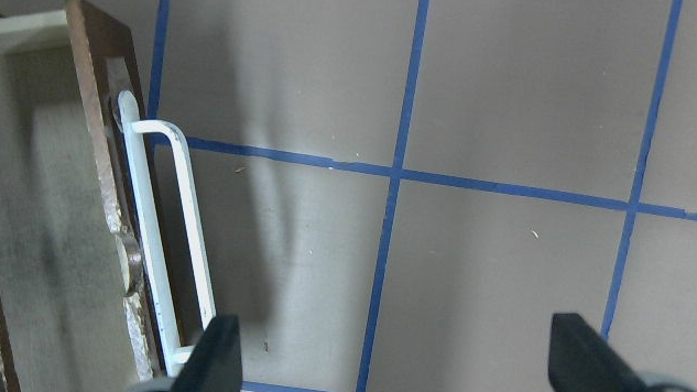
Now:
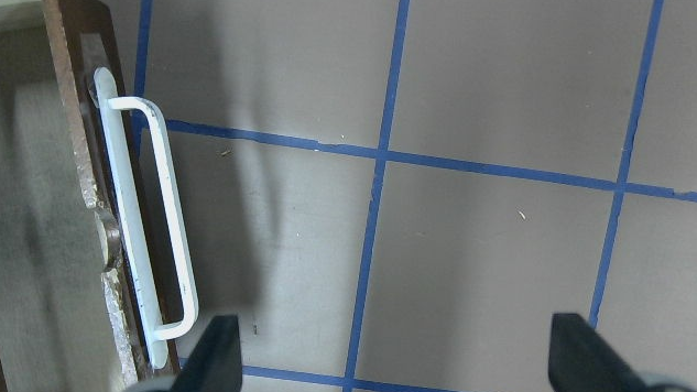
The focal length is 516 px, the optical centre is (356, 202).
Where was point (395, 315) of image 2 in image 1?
[407, 333]
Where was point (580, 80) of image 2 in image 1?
[594, 101]
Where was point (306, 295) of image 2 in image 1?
[318, 313]
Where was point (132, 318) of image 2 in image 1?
[153, 343]
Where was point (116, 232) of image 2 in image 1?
[137, 256]
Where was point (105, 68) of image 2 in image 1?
[128, 92]
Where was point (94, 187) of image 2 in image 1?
[118, 212]
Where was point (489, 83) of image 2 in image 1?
[503, 103]
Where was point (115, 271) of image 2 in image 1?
[137, 295]
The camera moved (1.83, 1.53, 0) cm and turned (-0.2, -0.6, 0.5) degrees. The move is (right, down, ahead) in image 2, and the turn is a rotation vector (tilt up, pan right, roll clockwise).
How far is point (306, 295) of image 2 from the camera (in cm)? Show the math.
Same point in image 1: (318, 313)
Lens distortion: small
With the camera's turn undone = (318, 313) rotated by (0.2, 0.6, -0.5) degrees = (324, 311)
Shift in x = 324 − 306 = 18 px
Pixels from centre = 324 − 356 = -32 px
Depth = (focal length × move right − pixels from centre × move ahead) / shift = (516 × 1.83 − (-32) × 0) / 18 = (944.28 − 0) / 18 = 944.28 / 18 = 52.5 cm
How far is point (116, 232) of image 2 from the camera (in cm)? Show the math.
Same point in image 1: (137, 256)
Lens distortion: small
With the camera's turn undone = (137, 256) rotated by (0.2, 0.6, -0.5) degrees = (144, 256)
Shift in x = 144 − 116 = 28 px
Pixels from centre = 144 − 356 = -212 px
Depth = (focal length × move right − pixels from centre × move ahead) / shift = (516 × 1.83 − (-212) × 0) / 28 = (944.28 − 0) / 28 = 944.28 / 28 = 33.7 cm
